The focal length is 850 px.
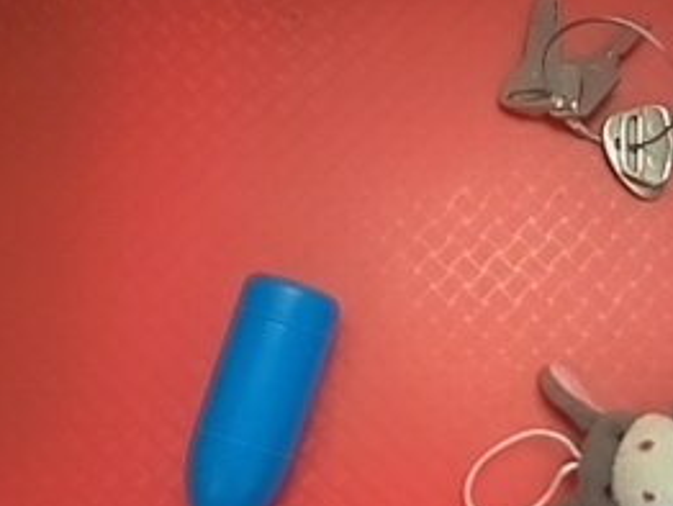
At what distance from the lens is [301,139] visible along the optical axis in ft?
1.06

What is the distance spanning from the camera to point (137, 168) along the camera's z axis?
32.8 cm

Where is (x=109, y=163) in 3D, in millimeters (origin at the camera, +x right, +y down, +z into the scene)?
(-83, -33, 331)

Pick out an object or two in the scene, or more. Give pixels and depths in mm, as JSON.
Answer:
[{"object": "blue bottle", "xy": [255, 430], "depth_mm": 270}, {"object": "red tray", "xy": [73, 127], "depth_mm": 336}]

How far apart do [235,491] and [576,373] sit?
0.401ft

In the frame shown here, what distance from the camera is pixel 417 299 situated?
30.2 cm

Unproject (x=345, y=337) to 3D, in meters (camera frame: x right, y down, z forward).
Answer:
(0.003, 0.030, 0.302)

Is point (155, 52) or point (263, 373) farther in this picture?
point (155, 52)

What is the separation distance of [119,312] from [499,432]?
14.2 cm

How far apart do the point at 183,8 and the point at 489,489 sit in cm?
21.2

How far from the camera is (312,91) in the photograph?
326mm

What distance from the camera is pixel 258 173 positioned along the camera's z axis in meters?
0.32

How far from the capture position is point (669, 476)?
235 mm

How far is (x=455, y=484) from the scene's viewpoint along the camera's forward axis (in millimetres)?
284

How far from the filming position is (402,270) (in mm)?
305

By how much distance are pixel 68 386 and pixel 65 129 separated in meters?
0.10
